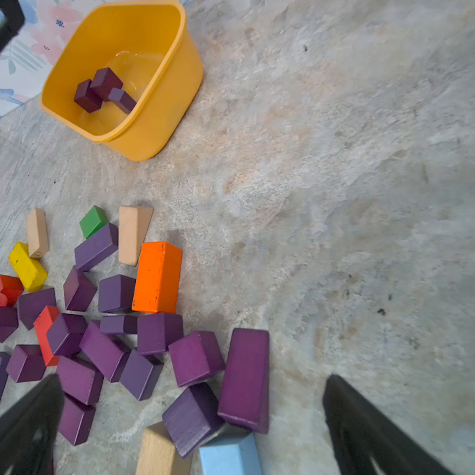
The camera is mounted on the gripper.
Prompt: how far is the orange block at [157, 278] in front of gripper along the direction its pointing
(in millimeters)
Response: 148mm

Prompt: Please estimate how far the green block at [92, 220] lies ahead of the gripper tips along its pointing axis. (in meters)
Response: 0.258m

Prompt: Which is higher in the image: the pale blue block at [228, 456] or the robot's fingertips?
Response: the robot's fingertips

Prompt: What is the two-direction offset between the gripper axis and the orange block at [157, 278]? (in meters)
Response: left: 0.041m / down: 0.058m

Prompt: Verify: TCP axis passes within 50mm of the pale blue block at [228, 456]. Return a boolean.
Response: false

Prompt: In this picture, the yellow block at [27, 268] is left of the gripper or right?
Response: left

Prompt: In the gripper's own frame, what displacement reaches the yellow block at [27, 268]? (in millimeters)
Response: left: 258mm / down: 128mm / forward: 272mm

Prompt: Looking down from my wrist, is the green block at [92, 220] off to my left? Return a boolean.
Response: true

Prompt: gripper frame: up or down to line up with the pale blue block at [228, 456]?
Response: down

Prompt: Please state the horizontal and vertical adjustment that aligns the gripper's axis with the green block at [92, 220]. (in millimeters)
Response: left: 142mm / down: 50mm

